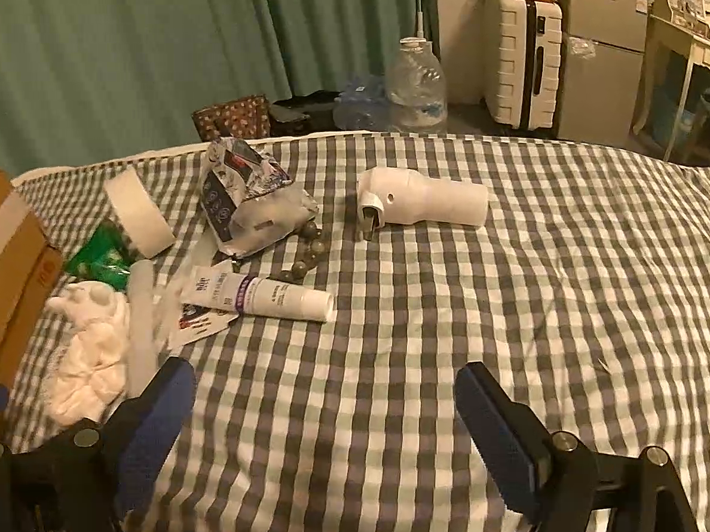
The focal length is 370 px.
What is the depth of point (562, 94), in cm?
117.8
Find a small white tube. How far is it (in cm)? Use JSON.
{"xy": [215, 288], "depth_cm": 25.6}
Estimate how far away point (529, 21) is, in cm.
100.3
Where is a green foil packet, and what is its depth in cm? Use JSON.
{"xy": [103, 258], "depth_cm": 28.5}
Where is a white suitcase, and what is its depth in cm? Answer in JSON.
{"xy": [524, 30], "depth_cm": 103.6}
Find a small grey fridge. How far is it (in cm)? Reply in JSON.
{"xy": [600, 113], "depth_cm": 116.0}
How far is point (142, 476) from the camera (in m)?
0.067
